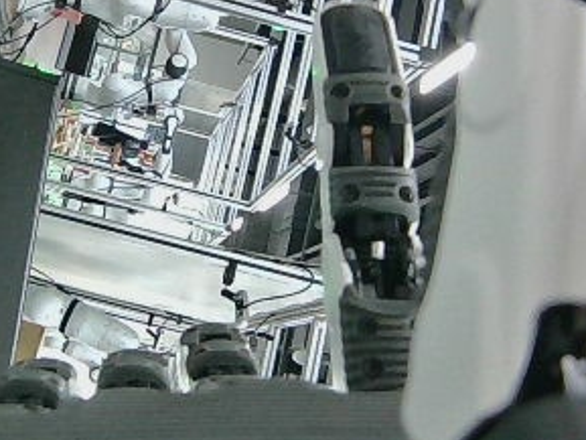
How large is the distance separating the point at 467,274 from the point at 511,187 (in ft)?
0.04

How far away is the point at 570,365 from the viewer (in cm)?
11.2

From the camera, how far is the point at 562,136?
11.6 cm

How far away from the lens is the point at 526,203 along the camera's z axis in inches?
4.56

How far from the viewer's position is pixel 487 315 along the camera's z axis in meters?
0.12

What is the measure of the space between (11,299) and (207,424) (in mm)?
560

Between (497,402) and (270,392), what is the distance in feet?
0.12

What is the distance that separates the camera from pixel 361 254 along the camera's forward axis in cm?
20.6

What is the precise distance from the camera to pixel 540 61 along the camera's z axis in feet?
0.39

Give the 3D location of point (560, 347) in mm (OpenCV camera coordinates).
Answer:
(30, 14, 113)

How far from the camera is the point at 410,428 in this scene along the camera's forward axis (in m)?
0.12

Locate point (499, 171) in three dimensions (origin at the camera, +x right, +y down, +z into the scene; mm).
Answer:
(25, -6, 119)

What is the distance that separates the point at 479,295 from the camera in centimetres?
11.7

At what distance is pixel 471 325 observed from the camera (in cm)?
11.8

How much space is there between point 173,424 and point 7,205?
50.0 cm

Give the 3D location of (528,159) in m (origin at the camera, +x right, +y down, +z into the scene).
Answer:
(0.028, -0.007, 0.117)

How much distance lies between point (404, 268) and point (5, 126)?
0.40 metres
